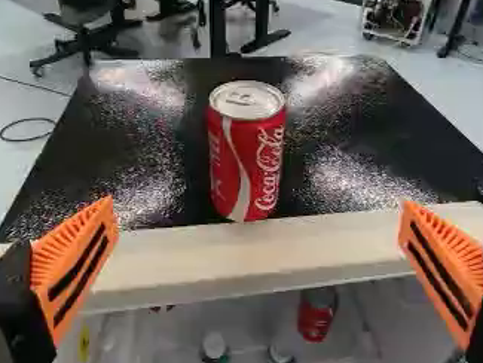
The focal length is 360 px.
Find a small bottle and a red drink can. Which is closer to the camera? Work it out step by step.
Small bottle: at (214, 351), depth ~ 60.5 cm
Red drink can: at (247, 149), depth ~ 25.3 cm
Depths: 25.3 < 60.5
Closer: red drink can
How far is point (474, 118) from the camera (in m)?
2.061
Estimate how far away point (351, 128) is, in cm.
42.1
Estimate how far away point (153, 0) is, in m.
3.608
